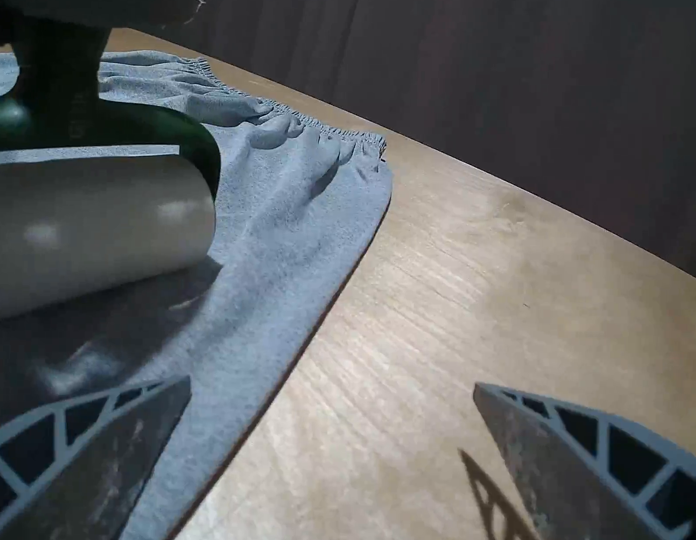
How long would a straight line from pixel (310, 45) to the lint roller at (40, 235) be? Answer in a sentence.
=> The distance separating pixel (310, 45) and the lint roller at (40, 235) is roughly 131.5 cm.
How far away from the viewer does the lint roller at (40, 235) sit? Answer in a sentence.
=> In this image, the depth of the lint roller at (40, 235) is roughly 10.0 cm.
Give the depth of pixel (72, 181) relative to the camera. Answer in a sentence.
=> The estimated depth of pixel (72, 181) from the camera is 11.1 cm.
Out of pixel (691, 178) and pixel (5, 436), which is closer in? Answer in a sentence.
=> Between pixel (691, 178) and pixel (5, 436), the one more in the foreground is pixel (5, 436).
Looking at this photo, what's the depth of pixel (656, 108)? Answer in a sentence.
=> Seen from the camera, pixel (656, 108) lies at a depth of 80.7 cm.
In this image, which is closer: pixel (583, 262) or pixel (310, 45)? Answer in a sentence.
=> Of pixel (583, 262) and pixel (310, 45), the shallower in depth is pixel (583, 262).
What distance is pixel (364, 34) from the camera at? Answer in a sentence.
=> Along the camera's viewing axis, pixel (364, 34) is 113.7 cm out.
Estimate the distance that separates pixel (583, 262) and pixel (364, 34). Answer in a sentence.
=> Pixel (364, 34) lies at a distance from pixel (583, 262) of about 106.7 cm.
